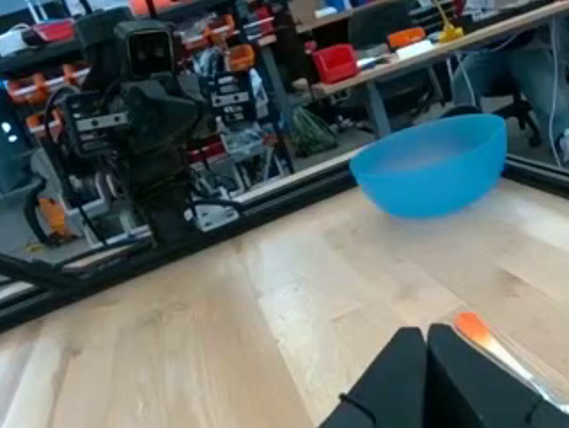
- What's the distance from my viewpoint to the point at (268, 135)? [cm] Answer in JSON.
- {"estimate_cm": 238.2}
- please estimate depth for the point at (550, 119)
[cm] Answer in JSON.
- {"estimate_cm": 277.2}
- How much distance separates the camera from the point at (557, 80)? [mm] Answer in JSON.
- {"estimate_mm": 2749}
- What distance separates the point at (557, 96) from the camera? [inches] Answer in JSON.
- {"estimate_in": 108.8}
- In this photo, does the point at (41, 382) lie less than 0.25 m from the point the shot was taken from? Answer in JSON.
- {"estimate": false}
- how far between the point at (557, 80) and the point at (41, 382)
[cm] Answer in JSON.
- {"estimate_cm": 283.5}
